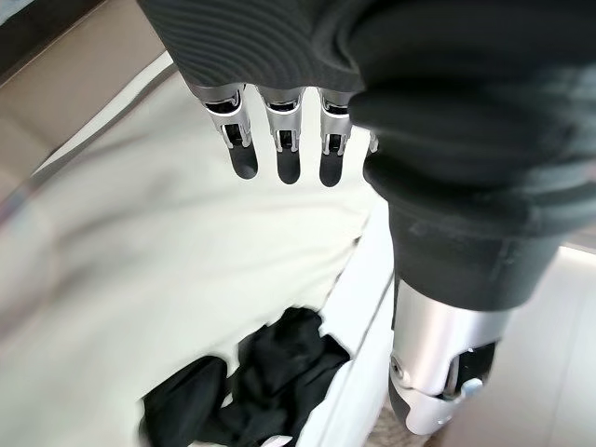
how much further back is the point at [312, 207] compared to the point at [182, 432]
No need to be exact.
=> Close to 112 millimetres.
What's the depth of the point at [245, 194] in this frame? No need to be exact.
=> The point at [245, 194] sits about 390 millimetres away.
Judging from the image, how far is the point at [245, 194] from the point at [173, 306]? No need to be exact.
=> That's roughly 165 millimetres.
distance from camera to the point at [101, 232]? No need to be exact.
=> The point at [101, 232] sits about 332 millimetres away.
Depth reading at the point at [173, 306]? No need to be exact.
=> 352 millimetres, roughly.
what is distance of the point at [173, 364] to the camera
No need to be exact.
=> Roughly 366 millimetres from the viewpoint.
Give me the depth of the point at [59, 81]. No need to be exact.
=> About 359 millimetres from the camera.
